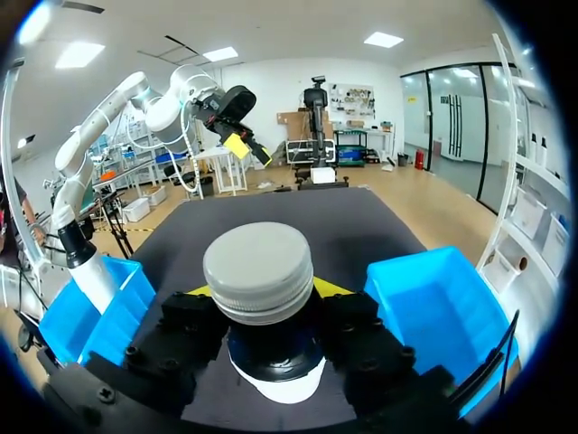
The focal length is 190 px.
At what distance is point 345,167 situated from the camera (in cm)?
362.4

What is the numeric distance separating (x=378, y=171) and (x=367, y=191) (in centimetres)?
321.0

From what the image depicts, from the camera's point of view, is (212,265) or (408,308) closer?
(212,265)

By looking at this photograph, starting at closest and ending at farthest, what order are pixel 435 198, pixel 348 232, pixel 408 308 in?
pixel 408 308, pixel 348 232, pixel 435 198

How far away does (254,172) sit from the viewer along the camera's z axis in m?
3.80

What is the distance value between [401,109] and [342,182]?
3354 mm

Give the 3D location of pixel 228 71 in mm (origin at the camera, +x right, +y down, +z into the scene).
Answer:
(-1124, -3125, 3329)

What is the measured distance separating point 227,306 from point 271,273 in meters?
0.03

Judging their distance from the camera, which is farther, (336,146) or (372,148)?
(372,148)

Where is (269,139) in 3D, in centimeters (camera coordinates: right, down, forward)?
(-19.4, -159.2, 403.0)

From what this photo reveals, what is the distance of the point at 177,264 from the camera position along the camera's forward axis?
344 millimetres

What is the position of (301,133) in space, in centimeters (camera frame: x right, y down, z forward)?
(47.4, -162.3, 372.1)

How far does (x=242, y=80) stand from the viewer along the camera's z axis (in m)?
3.43

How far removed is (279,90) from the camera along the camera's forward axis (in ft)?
11.69

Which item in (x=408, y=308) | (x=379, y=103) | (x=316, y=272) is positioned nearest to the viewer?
(x=408, y=308)

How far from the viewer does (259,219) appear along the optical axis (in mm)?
493

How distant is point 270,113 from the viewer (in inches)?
149.03

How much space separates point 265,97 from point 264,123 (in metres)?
0.61

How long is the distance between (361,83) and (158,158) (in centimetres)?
502.2

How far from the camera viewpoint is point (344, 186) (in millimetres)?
2367

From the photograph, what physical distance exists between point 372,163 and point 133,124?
597.4 cm

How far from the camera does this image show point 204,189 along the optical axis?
2608mm
